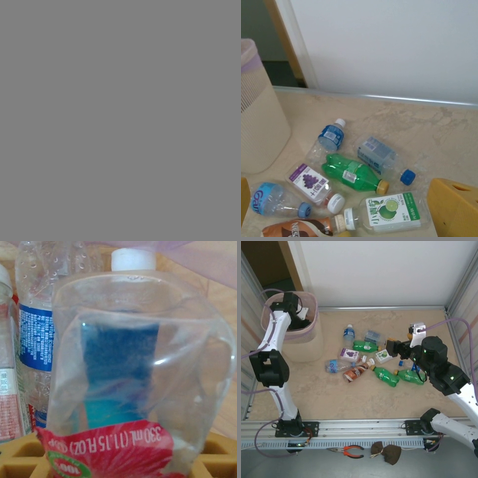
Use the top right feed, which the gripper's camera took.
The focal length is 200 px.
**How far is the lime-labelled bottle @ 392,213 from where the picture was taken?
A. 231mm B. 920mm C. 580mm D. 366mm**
D. 366mm

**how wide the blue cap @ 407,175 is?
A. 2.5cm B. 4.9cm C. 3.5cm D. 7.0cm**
A. 2.5cm

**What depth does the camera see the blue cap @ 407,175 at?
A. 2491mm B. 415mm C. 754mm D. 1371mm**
B. 415mm

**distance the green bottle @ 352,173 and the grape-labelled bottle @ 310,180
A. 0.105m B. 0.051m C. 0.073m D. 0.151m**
A. 0.105m

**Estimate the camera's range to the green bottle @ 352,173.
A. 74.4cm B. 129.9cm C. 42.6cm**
C. 42.6cm

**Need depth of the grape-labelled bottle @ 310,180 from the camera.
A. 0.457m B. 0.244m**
A. 0.457m

